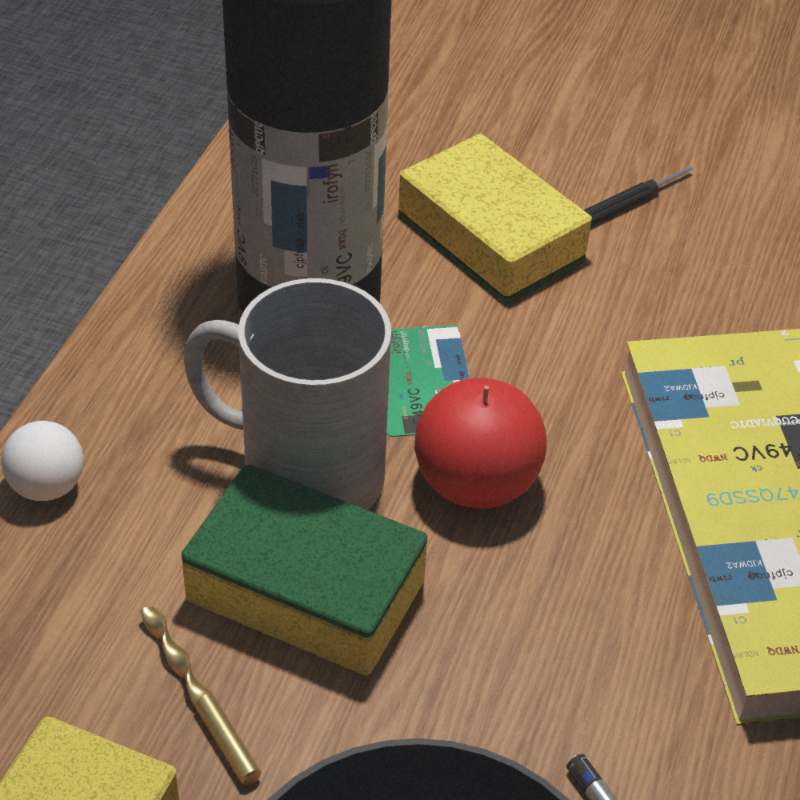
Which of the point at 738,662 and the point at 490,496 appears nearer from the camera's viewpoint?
the point at 738,662

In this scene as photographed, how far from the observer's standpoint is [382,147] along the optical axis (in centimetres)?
87.9

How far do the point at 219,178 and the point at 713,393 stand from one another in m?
0.363

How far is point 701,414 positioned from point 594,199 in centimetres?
22.1

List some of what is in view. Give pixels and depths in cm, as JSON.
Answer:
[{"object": "screwdriver", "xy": [629, 198], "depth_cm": 103.8}, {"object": "mug", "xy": [302, 414], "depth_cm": 78.7}]

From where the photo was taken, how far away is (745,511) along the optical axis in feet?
2.746

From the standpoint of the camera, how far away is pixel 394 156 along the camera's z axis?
1.075m

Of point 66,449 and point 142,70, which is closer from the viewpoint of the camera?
point 66,449

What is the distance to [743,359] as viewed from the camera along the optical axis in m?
0.915

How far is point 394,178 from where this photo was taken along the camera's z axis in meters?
1.059

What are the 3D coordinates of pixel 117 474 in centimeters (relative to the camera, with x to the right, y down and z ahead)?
(-15.5, 4.1, 87.3)

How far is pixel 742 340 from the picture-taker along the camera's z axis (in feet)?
3.039

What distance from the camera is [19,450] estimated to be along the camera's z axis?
83.0cm

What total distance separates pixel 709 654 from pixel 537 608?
0.090 metres

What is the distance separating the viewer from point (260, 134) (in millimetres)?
846

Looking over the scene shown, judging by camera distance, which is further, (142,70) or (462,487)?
(142,70)

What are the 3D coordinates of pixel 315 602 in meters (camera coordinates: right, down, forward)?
(-0.041, 0.098, 0.770)

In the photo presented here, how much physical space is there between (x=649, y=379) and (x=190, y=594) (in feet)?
0.941
